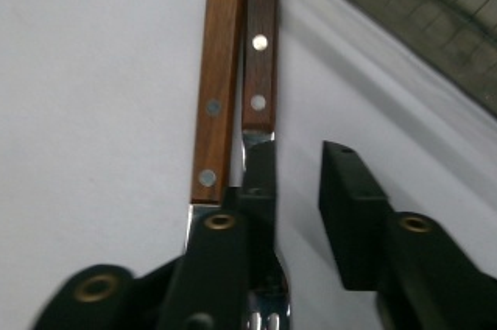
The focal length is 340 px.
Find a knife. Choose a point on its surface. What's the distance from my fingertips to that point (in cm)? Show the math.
Where the fingertips would meet: at (291, 162), depth ≈ 11.2 cm
Knife: at (222, 31), depth ≈ 14.0 cm
Forward = object depth - fingertip depth = 14.0 - 11.2 = 2.8 cm
Right of the fingertips ≈ -2.6 cm
Down from the fingertips ≈ -5.3 cm
Total distance = √(forward² + right² + down²) = √(2.8² + (-2.6)² + (-5.3)²) = 6.5 cm
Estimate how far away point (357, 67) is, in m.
0.14
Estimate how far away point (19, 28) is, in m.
0.15
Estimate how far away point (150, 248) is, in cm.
12.4
